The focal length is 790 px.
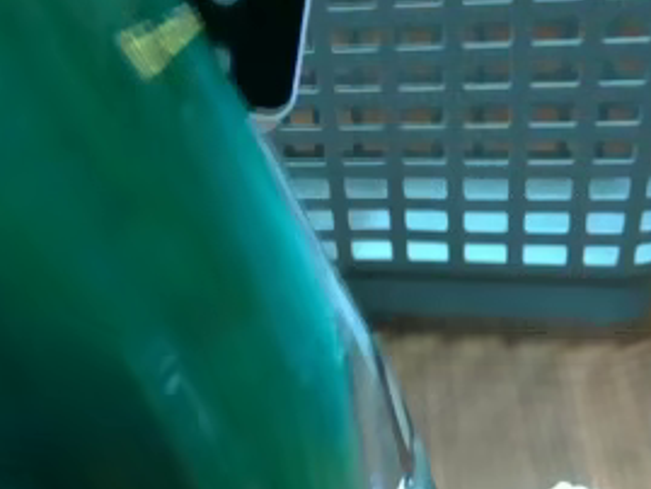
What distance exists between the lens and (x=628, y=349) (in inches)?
18.49

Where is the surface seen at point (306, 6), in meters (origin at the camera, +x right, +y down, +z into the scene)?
(-0.005, -0.062, 0.209)

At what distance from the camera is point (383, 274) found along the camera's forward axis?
0.518m

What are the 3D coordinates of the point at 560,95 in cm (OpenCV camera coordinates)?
(12.7, -8.0, 42.7)

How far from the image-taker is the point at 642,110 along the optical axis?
1.388ft

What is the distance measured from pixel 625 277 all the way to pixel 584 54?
0.146 metres

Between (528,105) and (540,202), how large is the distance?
6.1 centimetres

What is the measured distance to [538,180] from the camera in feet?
1.491

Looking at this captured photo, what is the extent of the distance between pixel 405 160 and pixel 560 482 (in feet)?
0.659

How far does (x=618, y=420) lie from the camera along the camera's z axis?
0.410m

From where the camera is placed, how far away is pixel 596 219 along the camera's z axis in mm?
473

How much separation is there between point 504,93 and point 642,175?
0.093 metres

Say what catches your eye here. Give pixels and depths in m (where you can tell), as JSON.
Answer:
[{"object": "grey basket", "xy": [550, 95], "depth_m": 0.428}, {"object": "green packet", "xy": [15, 216]}]

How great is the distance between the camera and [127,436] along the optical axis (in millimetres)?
64

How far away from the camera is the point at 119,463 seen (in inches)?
2.53
